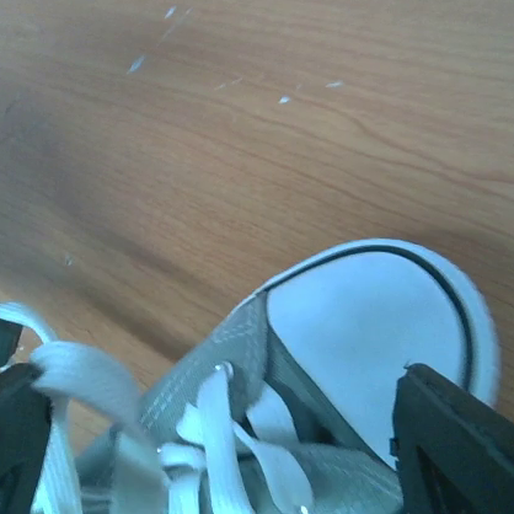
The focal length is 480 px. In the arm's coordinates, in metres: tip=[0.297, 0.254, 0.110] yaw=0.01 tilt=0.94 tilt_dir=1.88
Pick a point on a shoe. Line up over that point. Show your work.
Shoe: at (268, 422)
Going straight down, the gripper lands at: (287, 406)
Gap right in the image ~ -0.006 m
Gap up in the image ~ -0.004 m
Image right, in the arm's axes = (cos(yaw), sin(yaw)) = (cos(0.01), sin(0.01)) = (1.000, 0.010)
Image up, in the arm's axes = (-sin(yaw), cos(yaw)) = (-0.010, 1.000)
Move = gap right * image right + gap up * image up = -0.006 * (1.000, 0.010) + (-0.004) * (-0.010, 1.000) = (-0.006, -0.004) m
Goal = tip + move = (0.297, 0.254) + (-0.006, -0.004) = (0.291, 0.250) m
Distance to move = sqrt((-0.006)**2 + (-0.004)**2) = 0.007 m
Lined up before moving (within 0.02 m)? 0.007 < 0.02, so yes
